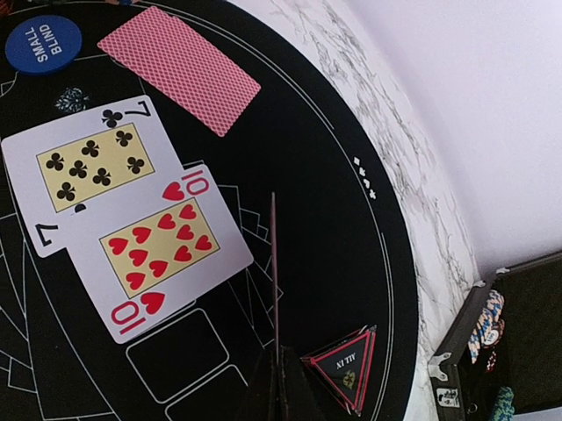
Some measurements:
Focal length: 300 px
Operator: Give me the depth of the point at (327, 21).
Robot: 32.7 cm
